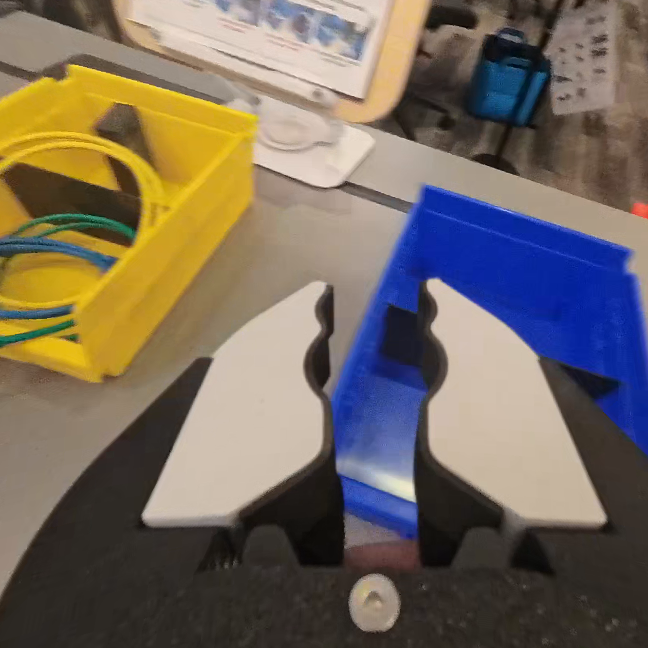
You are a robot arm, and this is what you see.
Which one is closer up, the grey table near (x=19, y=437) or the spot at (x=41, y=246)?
grey table near (x=19, y=437)
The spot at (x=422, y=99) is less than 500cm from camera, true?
yes
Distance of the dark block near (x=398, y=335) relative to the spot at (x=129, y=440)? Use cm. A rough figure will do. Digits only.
30
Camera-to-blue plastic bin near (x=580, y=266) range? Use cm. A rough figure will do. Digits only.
38
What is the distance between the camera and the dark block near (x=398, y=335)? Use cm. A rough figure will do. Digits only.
36
